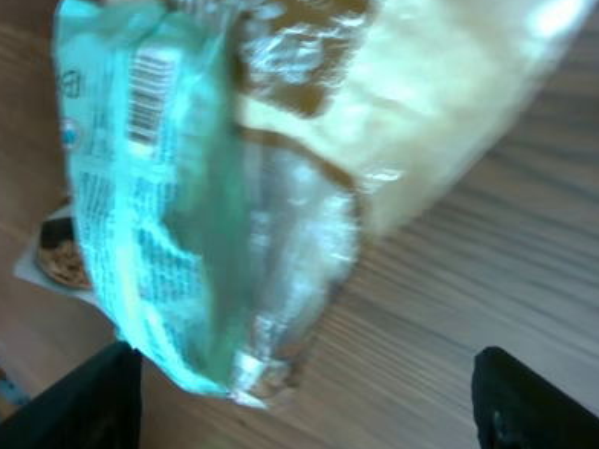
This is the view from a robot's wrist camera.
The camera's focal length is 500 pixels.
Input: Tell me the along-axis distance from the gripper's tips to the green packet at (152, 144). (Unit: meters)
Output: The green packet at (152, 144): 0.057 m.
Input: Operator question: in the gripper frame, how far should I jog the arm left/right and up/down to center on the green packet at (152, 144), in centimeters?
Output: Go 4.6 cm left and 2.6 cm up.
